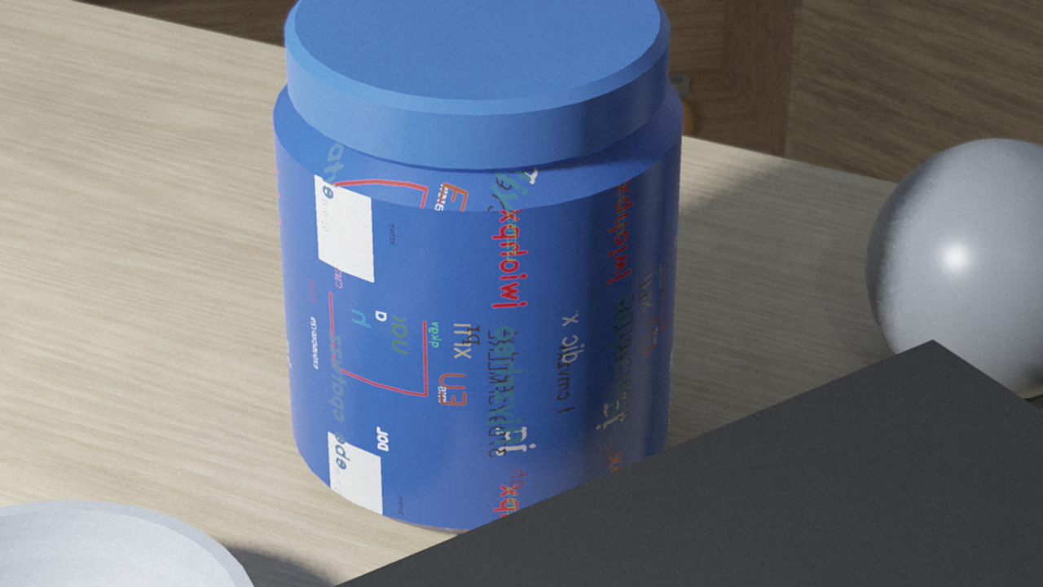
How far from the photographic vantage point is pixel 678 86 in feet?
7.935

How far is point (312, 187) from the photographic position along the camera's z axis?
1.411ft

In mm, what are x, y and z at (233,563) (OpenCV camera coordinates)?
(-53, 49, 419)

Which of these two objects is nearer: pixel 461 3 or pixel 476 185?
pixel 476 185

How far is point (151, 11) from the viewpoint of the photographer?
2.330m

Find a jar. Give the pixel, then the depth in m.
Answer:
[477,248], 0.421 m

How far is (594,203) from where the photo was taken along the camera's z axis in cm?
42.3

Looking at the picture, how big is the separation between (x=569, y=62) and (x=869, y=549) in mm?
105

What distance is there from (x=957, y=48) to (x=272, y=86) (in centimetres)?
152.3

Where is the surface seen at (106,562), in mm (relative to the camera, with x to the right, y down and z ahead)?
(-79, 51, 433)

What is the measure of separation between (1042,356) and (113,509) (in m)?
0.192

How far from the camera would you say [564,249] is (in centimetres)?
42.5

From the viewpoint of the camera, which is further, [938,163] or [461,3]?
[938,163]

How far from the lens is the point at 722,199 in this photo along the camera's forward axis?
1.904 ft

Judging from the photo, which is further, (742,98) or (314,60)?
(742,98)

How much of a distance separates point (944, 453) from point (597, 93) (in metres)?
0.092

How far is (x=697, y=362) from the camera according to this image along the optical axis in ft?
1.697

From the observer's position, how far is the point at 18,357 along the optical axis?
518 mm
